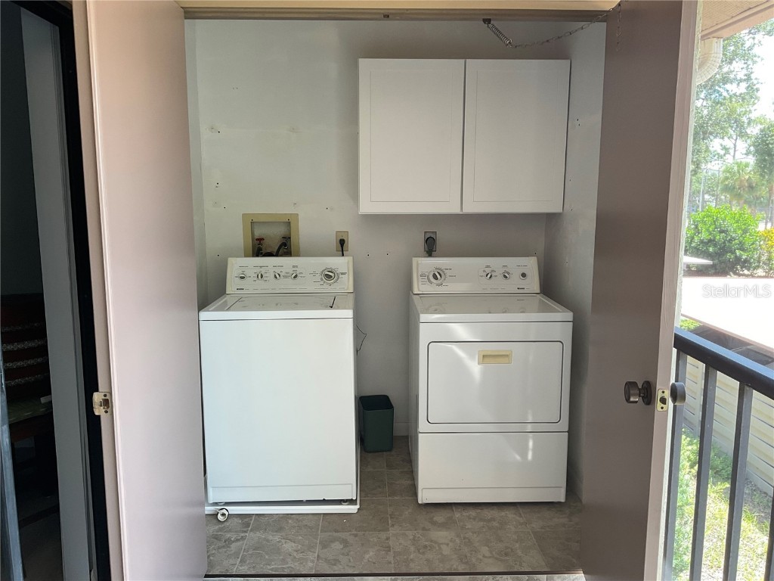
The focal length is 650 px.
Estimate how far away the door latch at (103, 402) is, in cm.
163.0
